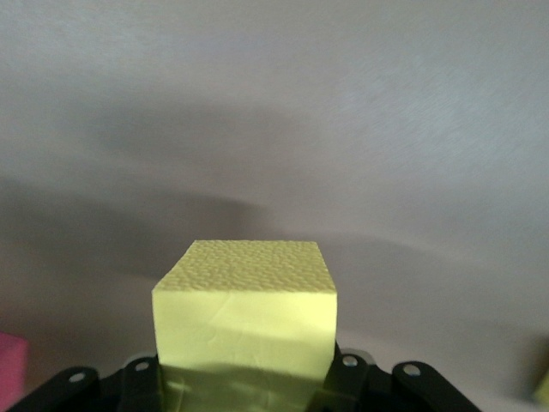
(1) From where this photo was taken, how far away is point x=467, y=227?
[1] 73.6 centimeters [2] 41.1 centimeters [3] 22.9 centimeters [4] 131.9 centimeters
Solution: [3] 22.9 centimeters
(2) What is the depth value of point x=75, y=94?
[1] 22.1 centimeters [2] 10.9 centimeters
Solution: [1] 22.1 centimeters
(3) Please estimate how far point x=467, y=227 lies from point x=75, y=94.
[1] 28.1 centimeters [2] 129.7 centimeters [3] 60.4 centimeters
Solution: [1] 28.1 centimeters
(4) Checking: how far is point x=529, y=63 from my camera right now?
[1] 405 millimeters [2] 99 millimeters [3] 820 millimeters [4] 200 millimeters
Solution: [4] 200 millimeters
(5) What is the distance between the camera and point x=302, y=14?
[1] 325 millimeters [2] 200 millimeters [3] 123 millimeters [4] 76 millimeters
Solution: [2] 200 millimeters
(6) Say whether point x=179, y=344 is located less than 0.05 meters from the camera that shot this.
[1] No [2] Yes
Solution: [1] No
